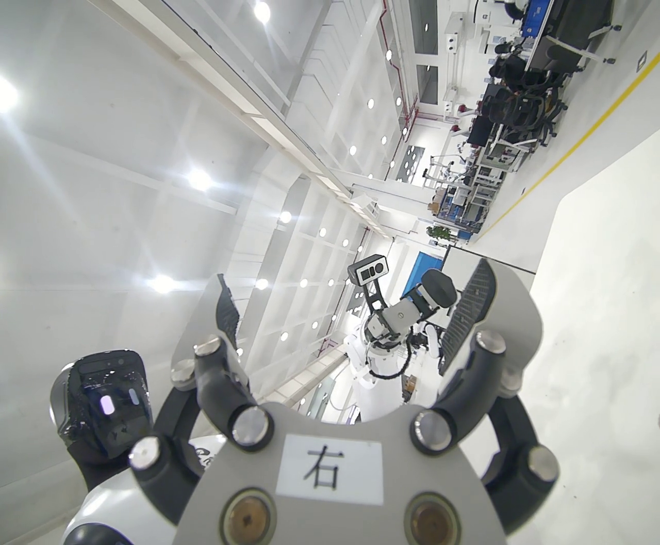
- depth margin the spot at pixel (316, 347) over the spot at pixel (122, 81) (feet): 15
- estimated 3D distance, the spot at pixel (203, 81) to the spot at pixel (122, 81) (feet): 3
- depth at the spot at pixel (225, 38) (feet): 10
- Euclidean the spot at pixel (217, 28)–the spot at pixel (562, 35) (feet): 13
- the spot at pixel (225, 38) / the spot at pixel (316, 347) distance (feet): 23
- the spot at pixel (217, 28) to the spot at pixel (382, 345) depth separation (feet): 8
- the spot at pixel (562, 35) compared to the spot at pixel (203, 81), nearer: spot at pixel (562, 35)
